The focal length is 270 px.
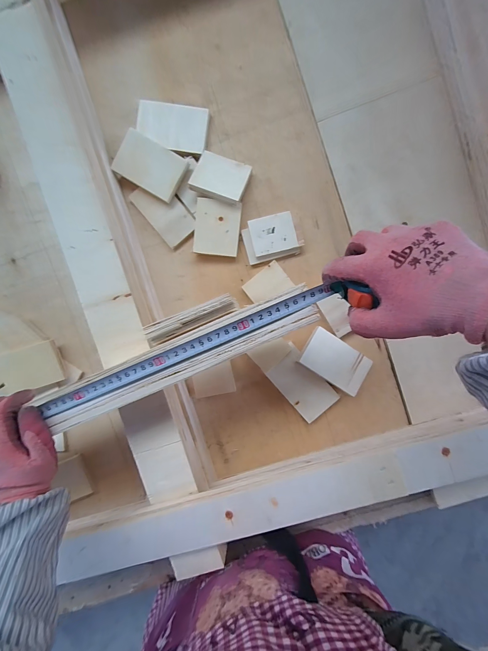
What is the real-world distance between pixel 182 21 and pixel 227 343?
22.17 inches

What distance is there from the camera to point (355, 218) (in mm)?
449

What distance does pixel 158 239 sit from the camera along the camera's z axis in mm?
463

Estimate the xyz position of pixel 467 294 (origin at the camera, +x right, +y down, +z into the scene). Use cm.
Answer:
(15.3, -2.1, 18.5)

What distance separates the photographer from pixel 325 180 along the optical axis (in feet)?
1.472

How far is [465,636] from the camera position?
116.4 cm

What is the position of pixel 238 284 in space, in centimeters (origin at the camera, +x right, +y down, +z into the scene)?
(-1.0, -7.1, 46.9)

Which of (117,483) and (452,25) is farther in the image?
(117,483)

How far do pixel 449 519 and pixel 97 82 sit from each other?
1853 millimetres

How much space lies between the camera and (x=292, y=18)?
434mm

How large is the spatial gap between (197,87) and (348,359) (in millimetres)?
521

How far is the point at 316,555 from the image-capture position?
1.379ft

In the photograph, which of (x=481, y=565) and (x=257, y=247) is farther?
(x=481, y=565)

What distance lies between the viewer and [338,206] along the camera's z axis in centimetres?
44.9

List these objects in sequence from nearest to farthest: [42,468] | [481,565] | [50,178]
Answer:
[42,468]
[50,178]
[481,565]

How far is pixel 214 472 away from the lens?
48.1cm

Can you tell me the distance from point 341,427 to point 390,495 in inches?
5.47

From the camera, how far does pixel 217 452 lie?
48.7 cm

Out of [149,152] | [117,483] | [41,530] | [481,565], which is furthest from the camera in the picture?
[481,565]

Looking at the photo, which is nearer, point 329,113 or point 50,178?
point 50,178

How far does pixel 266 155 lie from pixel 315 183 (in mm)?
96

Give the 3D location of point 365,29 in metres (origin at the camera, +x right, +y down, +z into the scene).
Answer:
(0.186, -0.455, 0.416)

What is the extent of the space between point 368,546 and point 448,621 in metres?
0.484
